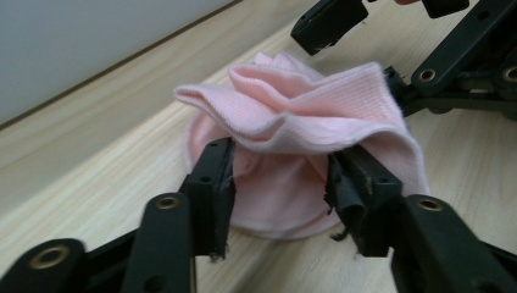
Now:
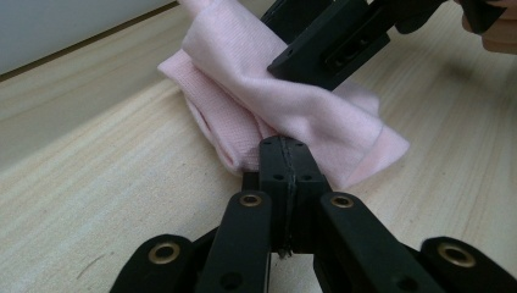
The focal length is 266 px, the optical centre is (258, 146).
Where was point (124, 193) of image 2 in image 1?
[120, 229]
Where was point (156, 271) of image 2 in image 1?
on the gripper
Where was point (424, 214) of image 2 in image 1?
hidden
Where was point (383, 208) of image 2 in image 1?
hidden
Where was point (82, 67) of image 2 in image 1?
[80, 108]
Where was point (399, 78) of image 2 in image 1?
hidden
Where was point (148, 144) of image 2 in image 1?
[141, 179]
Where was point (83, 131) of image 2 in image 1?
[81, 170]
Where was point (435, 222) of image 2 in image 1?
hidden
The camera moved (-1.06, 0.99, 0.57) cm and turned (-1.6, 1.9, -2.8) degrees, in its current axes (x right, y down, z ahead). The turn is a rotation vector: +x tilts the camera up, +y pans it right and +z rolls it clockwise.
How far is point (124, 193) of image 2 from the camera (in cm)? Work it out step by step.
Match in image 1: (120, 229)
Lens distortion: small
With the camera's turn undone = (120, 229) rotated by (1.6, -1.9, 2.8) degrees = (106, 215)
Disparity in y = 215 - 193 = 22 px
Pixels from centre = 215 - 146 = 69 px
Depth = (focal length × move down - pixels from centre × move ahead) / disparity = (266 × 0.99 - 69 × 0.57) / 22 = (263.34 - 39.33) / 22 = 224.01 / 22 = 10.2 cm
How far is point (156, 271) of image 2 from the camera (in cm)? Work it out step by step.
Match in image 1: it moves with the camera, so can't triangulate
Estimated depth ≈ 4.6 cm
